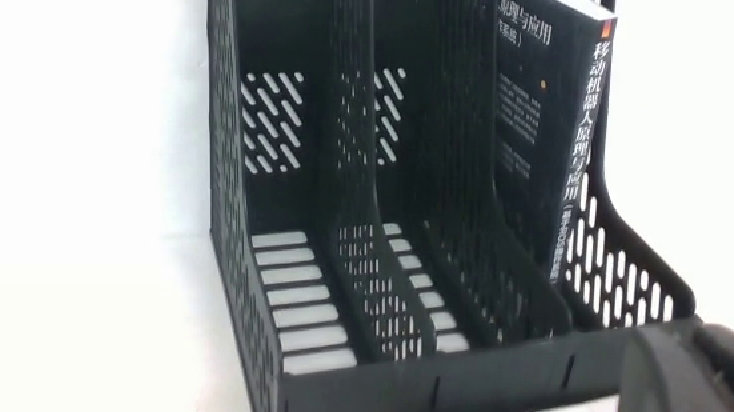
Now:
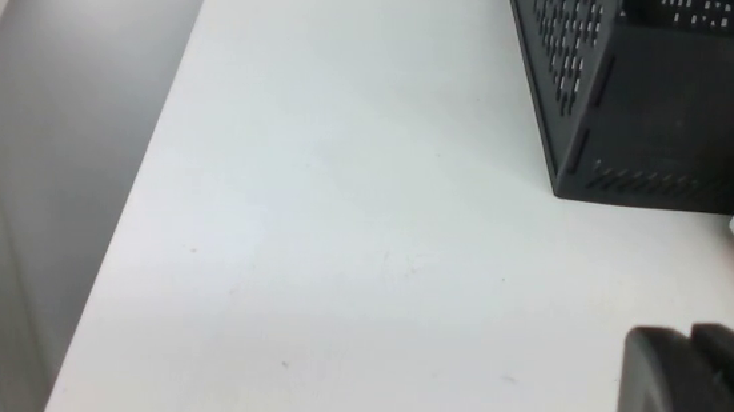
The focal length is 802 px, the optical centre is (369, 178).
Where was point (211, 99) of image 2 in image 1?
out of view
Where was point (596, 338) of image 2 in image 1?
out of view
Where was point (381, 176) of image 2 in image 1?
out of view
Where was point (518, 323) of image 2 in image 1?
out of view
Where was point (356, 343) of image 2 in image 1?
out of view
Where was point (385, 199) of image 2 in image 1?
out of view
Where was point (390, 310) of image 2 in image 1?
out of view
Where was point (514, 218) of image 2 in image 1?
out of view
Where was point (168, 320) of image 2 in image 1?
out of view
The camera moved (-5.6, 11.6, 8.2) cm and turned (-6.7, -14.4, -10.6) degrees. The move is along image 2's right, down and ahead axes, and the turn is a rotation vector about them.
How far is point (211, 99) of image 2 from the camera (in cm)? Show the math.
In image 1: out of view, so can't triangulate
Depth ≈ 41.3 cm
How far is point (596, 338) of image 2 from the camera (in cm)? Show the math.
In image 1: out of view, so can't triangulate
Depth ≈ 32.5 cm
